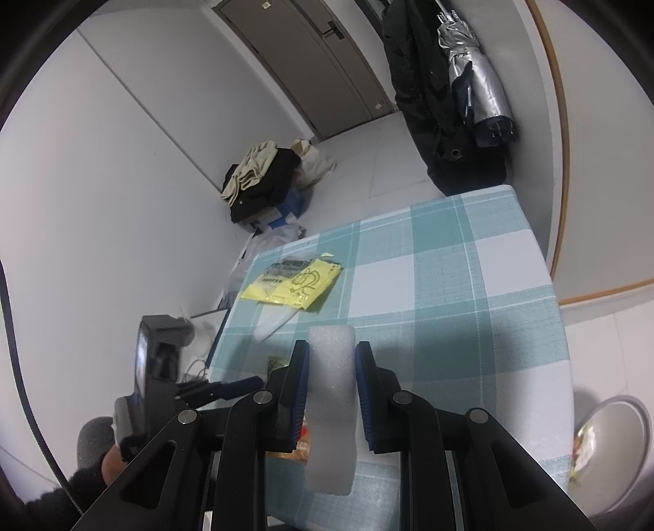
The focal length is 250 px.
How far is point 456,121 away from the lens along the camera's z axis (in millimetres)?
300

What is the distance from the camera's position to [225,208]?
4.208 feet

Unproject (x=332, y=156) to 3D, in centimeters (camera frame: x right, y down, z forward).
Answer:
(-0.5, -98.6, 179.2)

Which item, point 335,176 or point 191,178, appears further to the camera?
point 335,176

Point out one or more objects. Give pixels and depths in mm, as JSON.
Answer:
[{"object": "white foam strip", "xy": [330, 409], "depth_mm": 112}, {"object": "bench", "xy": [470, 286], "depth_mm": 205}]

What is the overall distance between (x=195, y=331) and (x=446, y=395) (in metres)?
0.916

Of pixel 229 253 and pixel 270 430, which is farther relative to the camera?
pixel 229 253

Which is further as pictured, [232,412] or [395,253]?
[395,253]

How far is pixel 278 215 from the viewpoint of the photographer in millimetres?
1384

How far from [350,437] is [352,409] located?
1.6 cm

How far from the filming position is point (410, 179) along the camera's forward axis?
1083 millimetres

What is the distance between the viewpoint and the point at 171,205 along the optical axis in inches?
38.78

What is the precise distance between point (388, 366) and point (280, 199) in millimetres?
1124

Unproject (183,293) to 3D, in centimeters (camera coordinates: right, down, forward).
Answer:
(-68.2, 4.9, 100.1)

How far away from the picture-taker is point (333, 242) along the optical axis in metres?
0.350

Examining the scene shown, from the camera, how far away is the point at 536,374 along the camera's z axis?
0.131 m

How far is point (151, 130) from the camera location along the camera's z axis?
0.857m

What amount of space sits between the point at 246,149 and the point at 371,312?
5.518ft
